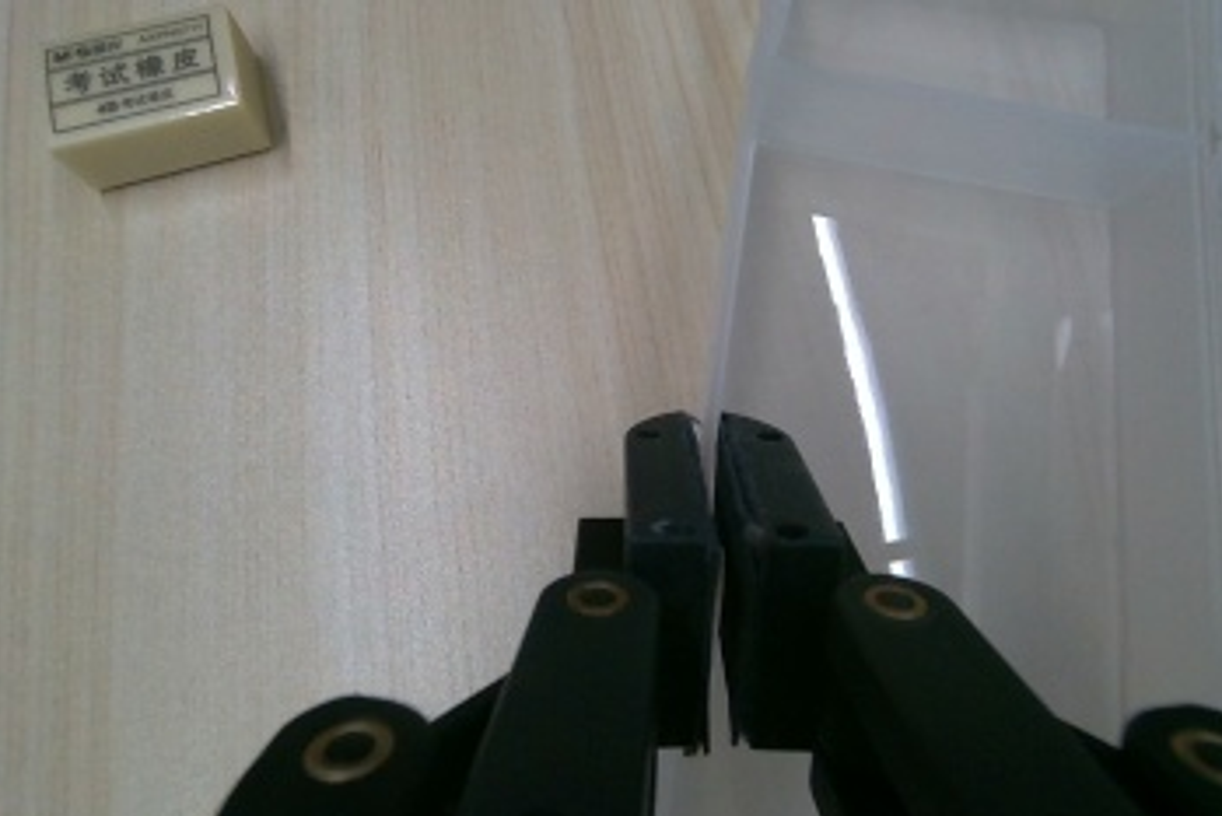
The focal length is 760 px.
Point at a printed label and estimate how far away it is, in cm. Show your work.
Pixel: (138, 71)
Edges: (49, 91), (213, 56)
Size in the image = sqrt((213 - 49)^2 + (91 - 56)^2) = 168 px
Real size: about 2.7 cm
Distance = focal length * real size / size in the image = 760 * 2.7 / 168 = 12.2 cm
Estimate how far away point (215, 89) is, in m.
0.126
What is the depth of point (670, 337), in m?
0.127
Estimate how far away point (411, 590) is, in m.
0.116
